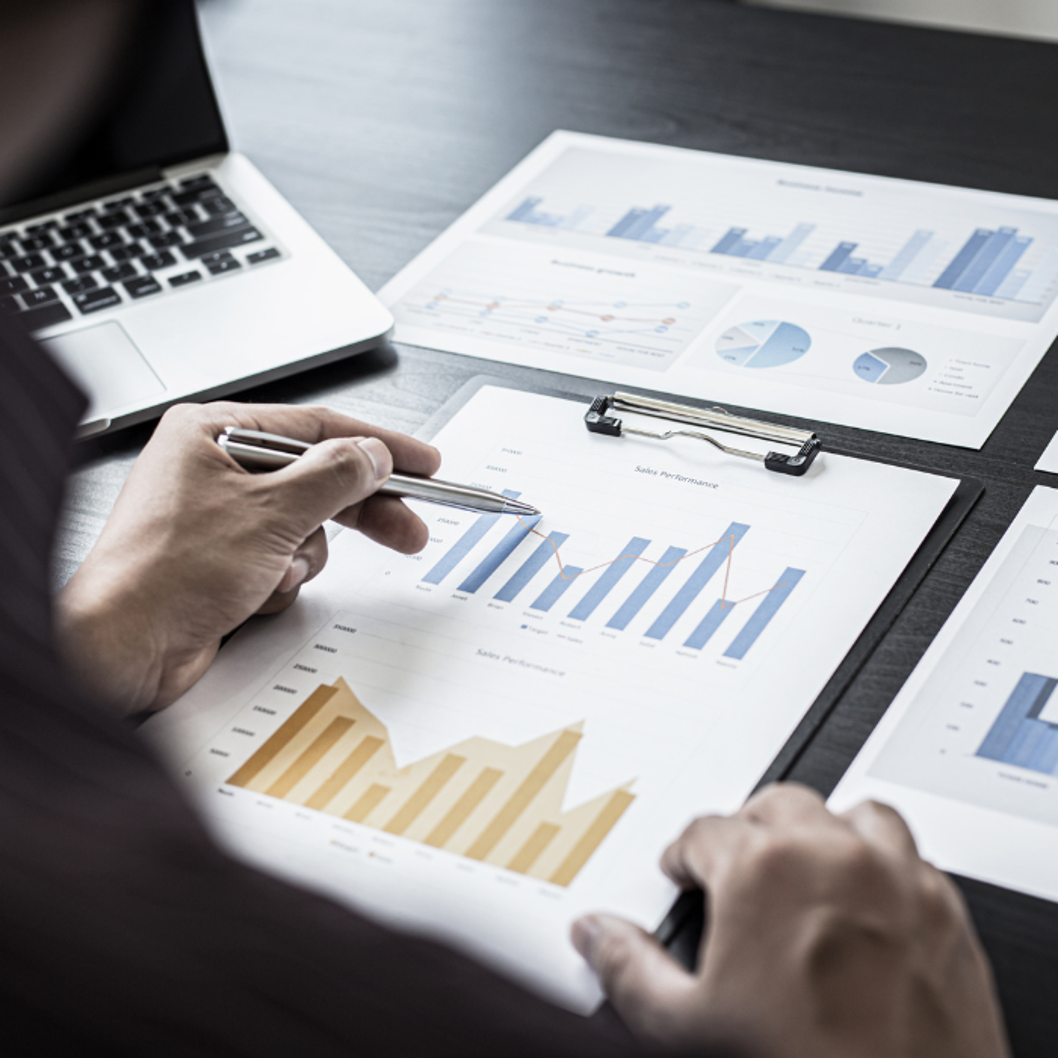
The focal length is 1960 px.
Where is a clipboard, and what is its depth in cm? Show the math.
Location: (842, 674)
Opposite edges: (692, 402), (806, 747)
Size in pixels = sqrt((806 - 692)**2 + (747 - 402)**2) = 363 px
True size ~ 13.8 cm
Distance = focal length * true size / size in pixels = 1960 * 13.8 / 363 = 74.5 cm
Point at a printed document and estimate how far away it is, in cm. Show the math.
Location: (544, 677)
Opposite edges: (224, 841), (949, 478)
Size in pixels = sqrt((949 - 224)**2 + (841 - 478)**2) = 811 px
True size ~ 31.2 cm
Distance = focal length * true size / size in pixels = 1960 * 31.2 / 811 = 75.4 cm
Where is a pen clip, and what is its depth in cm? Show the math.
Location: (263, 440)
Opposite edges: (221, 434), (309, 448)
Size in pixels = sqrt((309 - 221)**2 + (448 - 434)**2) = 89 px
True size ~ 3.6 cm
Distance = focal length * true size / size in pixels = 1960 * 3.6 / 89 = 79.3 cm
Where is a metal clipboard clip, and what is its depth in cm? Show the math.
Location: (705, 417)
Opposite edges: (590, 408), (819, 451)
Size in pixels = sqrt((819 - 590)**2 + (451 - 408)**2) = 233 px
True size ~ 10.3 cm
Distance = focal length * true size / size in pixels = 1960 * 10.3 / 233 = 86.6 cm
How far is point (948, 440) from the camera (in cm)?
85.5
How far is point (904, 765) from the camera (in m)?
0.712
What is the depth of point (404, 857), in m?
0.696
